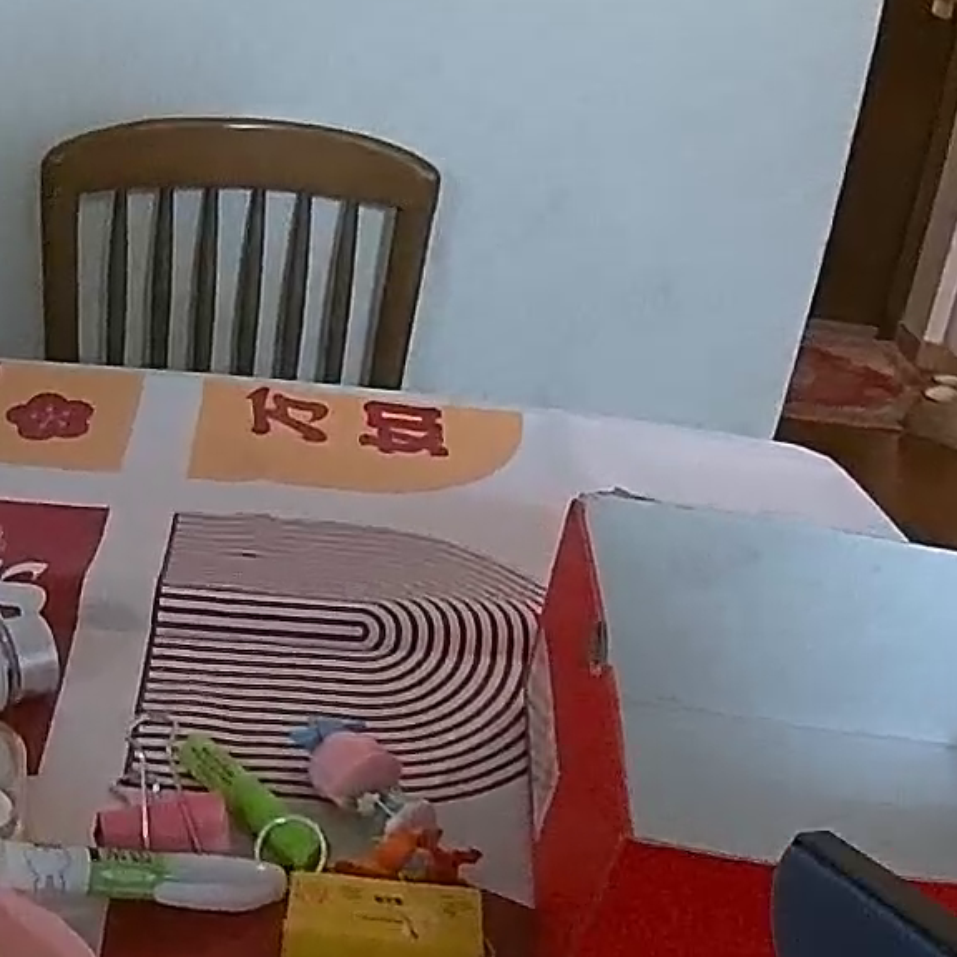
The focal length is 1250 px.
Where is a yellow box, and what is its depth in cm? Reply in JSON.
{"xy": [356, 937], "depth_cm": 42.3}
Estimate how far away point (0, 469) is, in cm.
71.4
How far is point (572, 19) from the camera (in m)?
1.33
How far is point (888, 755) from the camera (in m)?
0.58
